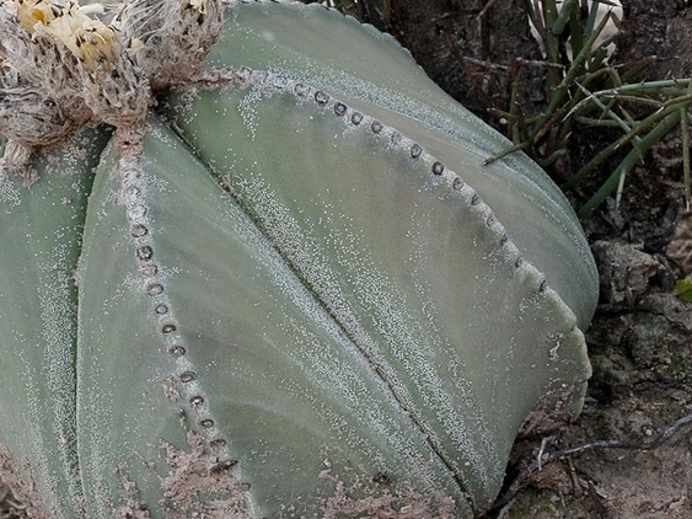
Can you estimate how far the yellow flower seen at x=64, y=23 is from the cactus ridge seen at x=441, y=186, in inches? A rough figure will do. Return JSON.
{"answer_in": 4}
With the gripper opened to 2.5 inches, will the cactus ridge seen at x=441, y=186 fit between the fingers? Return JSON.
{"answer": true}
